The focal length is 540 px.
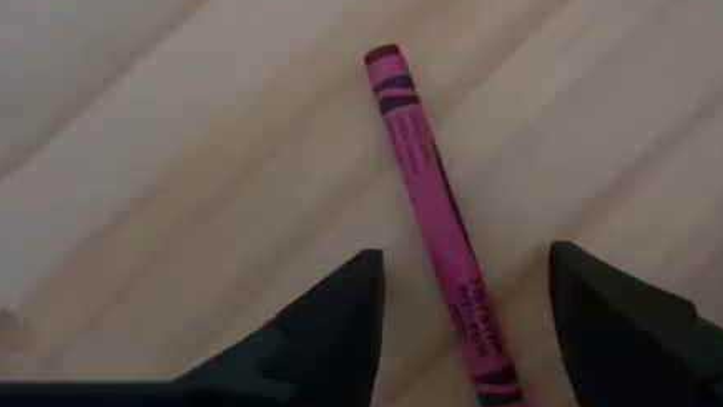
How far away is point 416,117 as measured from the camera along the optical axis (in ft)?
0.346

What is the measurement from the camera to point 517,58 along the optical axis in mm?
108

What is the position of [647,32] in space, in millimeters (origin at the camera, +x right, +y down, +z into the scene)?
(60, -36, 105)

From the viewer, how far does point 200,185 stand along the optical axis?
0.114 meters

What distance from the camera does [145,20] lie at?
0.119 metres

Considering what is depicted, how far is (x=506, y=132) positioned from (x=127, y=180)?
7.8 centimetres

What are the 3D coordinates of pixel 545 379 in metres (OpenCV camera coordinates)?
(0.036, 0.034, 0.102)

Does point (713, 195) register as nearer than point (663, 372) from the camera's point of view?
No

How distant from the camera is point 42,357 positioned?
0.115 m

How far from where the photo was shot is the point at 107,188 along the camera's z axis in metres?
0.116

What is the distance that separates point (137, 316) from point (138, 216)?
0.020 m

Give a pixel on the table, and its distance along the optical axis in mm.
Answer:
(88, 77), 119 mm

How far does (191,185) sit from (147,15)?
0.038m

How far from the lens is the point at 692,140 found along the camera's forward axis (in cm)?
10.2

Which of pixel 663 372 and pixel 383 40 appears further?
pixel 383 40

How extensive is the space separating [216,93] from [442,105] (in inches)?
1.85

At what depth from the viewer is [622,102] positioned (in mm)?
105
